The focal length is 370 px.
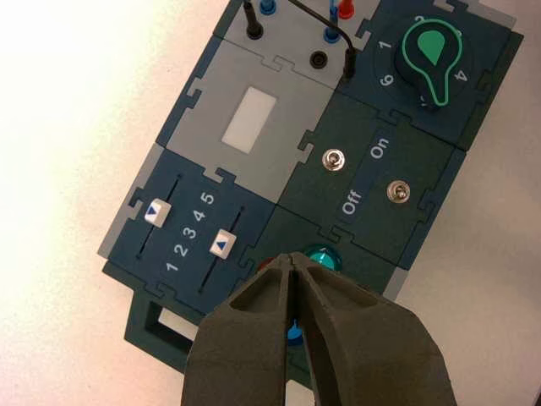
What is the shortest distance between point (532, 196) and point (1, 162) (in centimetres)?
54.0

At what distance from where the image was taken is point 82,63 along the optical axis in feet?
1.276

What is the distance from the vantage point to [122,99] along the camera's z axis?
1.255ft

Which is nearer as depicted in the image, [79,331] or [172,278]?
[172,278]

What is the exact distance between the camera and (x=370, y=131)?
0.917ft

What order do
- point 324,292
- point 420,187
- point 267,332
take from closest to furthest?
point 267,332 < point 324,292 < point 420,187

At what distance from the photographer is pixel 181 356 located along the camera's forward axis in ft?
0.905

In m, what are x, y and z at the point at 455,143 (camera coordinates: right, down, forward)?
(0.138, -0.045, 0.274)

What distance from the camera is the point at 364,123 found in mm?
280

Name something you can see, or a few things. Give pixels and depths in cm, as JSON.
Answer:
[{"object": "box", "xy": [316, 169], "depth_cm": 28.0}]

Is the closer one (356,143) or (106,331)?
(356,143)

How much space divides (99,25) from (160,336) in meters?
0.330

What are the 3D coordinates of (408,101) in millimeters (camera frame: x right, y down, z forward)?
(105, -77, 279)

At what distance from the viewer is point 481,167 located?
0.355 metres

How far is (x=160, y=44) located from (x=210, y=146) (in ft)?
0.561

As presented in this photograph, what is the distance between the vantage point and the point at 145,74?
0.383 meters

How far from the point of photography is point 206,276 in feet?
0.919

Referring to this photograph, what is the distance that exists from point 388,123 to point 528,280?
0.215 meters
